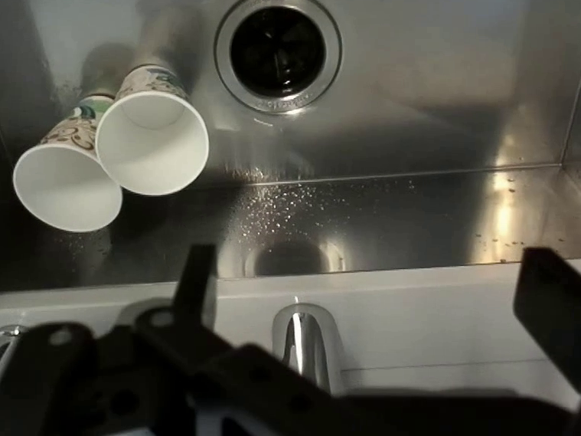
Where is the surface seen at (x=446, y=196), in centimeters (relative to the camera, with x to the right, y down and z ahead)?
(15.7, -2.2, 57.5)

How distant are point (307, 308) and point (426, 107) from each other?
9.38 inches

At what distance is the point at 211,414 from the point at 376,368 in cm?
43.7

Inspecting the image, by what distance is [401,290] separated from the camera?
1.498 ft

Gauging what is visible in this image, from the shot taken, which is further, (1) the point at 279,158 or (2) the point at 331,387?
(1) the point at 279,158

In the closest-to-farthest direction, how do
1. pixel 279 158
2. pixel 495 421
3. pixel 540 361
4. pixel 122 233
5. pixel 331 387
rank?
pixel 495 421 < pixel 331 387 < pixel 540 361 < pixel 122 233 < pixel 279 158

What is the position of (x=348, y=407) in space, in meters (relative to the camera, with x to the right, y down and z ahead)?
(0.008, 0.028, 0.083)

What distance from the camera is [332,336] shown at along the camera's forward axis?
460mm

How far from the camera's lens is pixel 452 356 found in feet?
1.660

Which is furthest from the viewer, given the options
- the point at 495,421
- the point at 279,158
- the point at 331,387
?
the point at 279,158

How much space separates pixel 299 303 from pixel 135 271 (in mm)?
149

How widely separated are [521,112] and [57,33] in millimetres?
447

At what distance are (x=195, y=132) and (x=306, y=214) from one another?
0.491 feet

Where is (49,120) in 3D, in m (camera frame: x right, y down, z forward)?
(-0.239, -0.096, 0.542)

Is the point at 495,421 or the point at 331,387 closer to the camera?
the point at 495,421

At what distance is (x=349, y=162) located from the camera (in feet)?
1.930

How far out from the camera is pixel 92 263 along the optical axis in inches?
19.79

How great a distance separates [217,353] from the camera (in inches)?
3.86

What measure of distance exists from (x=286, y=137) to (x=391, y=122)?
106 mm

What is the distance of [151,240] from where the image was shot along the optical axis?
0.534m

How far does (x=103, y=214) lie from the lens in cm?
47.3

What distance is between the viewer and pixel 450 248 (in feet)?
1.679

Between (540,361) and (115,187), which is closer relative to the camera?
(115,187)
